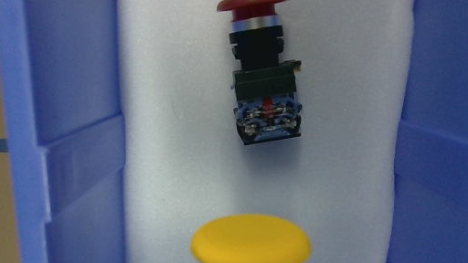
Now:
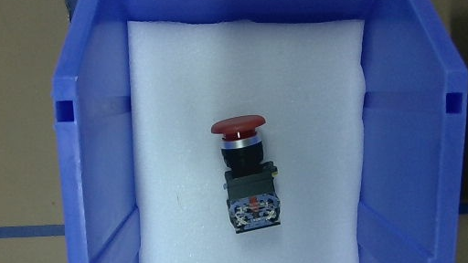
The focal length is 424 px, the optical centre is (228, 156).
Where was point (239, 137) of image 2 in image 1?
[252, 15]
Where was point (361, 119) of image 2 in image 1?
[412, 10]
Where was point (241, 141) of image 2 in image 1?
[255, 19]
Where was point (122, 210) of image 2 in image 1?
[98, 107]
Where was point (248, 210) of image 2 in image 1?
[260, 115]
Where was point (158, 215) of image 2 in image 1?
[148, 125]
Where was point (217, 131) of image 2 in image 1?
[224, 7]
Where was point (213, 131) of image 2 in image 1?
[219, 8]
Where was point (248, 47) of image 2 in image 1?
out of view
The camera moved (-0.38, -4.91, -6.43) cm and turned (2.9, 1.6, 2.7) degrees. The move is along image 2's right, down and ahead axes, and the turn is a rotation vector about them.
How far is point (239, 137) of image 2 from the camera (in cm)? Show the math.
Match in image 1: (252, 15)
Lens distortion: small
Without the rotation = (252, 15) rotated by (-2.9, -1.6, -2.7) degrees = (234, 38)
Disparity in y = 38 - 137 = -99 px
Pixels from centre = 38 - 156 = -118 px
Depth = (focal length × move down - pixels from centre × move ahead) / disparity = (424 × (-4.91) - (-118) × (-6.43)) / (-99) = (-2081.84 - 758.74) / (-99) = -2840.58 / (-99) = 28.7 cm
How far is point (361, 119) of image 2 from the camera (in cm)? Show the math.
Match in image 1: (412, 10)
Lens distortion: small
Without the rotation = (412, 10) rotated by (-2.9, -1.6, -2.7) degrees = (389, 27)
Disparity in y = 27 - 119 = -92 px
Pixels from centre = 27 - 156 = -129 px
Depth = (focal length × move down - pixels from centre × move ahead) / disparity = (424 × (-4.91) - (-129) × (-6.43)) / (-92) = (-2081.84 - 829.47) / (-92) = -2911.31 / (-92) = 31.6 cm
